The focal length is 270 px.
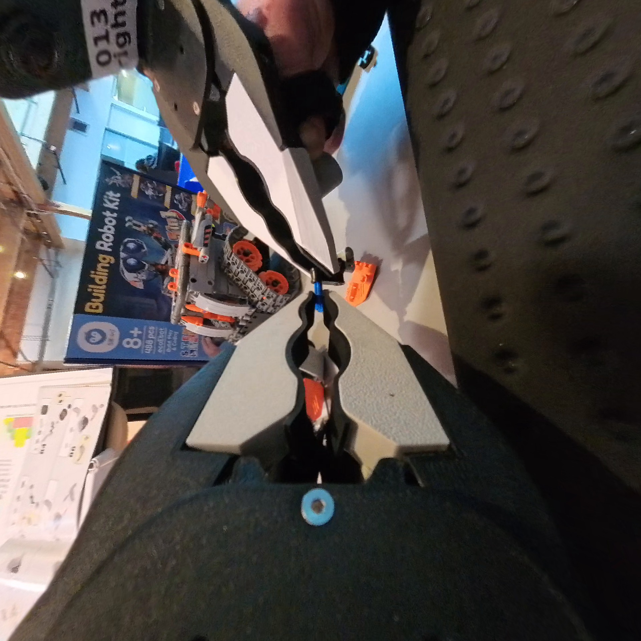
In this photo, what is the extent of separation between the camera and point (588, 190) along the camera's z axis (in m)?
0.090

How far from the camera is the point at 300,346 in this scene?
10.1 cm

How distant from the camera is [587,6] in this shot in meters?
0.095

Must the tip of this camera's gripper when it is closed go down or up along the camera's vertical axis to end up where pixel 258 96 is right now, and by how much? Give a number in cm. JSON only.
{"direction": "up", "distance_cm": 8.4}

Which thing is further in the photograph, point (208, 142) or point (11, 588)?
point (11, 588)

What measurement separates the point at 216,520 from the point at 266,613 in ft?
0.051

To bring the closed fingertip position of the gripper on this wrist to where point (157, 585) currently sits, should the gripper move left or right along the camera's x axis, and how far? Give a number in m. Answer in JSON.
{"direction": "left", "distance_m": 0.025}

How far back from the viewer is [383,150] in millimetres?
207

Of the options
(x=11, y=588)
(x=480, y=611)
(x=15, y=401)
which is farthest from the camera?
(x=15, y=401)

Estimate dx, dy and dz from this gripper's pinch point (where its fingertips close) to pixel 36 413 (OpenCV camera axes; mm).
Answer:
(-395, 144, 222)

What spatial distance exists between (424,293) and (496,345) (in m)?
0.062

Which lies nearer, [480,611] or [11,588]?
[480,611]

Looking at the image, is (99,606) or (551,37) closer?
(99,606)

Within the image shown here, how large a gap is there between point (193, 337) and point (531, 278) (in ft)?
1.455

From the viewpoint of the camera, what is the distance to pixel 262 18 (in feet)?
0.432

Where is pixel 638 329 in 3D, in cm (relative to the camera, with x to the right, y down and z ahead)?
(9.2, 0.2, 7.8)

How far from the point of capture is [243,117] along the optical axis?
0.430ft

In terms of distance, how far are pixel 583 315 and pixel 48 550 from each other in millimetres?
536

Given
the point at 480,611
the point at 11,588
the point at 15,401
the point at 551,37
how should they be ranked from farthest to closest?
1. the point at 15,401
2. the point at 11,588
3. the point at 551,37
4. the point at 480,611

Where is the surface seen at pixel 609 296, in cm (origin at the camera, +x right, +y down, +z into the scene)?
(9.0, -0.8, 8.3)

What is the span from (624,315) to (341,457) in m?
0.122

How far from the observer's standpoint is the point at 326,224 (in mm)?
144

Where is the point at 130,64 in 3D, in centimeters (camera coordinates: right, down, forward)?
(-10.6, -14.3, 15.0)

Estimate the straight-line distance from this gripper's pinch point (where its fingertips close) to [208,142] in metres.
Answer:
0.111

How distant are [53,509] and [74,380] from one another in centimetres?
15.3

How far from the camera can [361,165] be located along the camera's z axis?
0.226 metres

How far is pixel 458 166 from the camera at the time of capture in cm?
12.9
